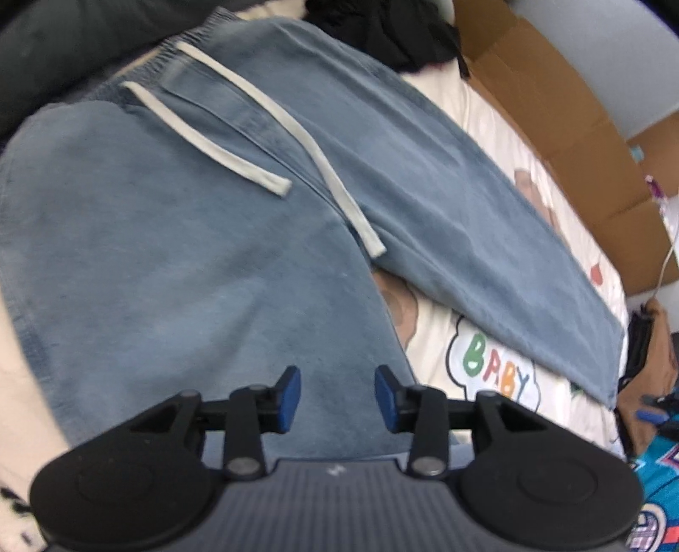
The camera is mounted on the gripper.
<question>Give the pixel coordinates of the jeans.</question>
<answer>x=203, y=237</answer>
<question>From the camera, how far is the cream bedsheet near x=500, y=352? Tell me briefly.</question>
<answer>33.7cm.</answer>
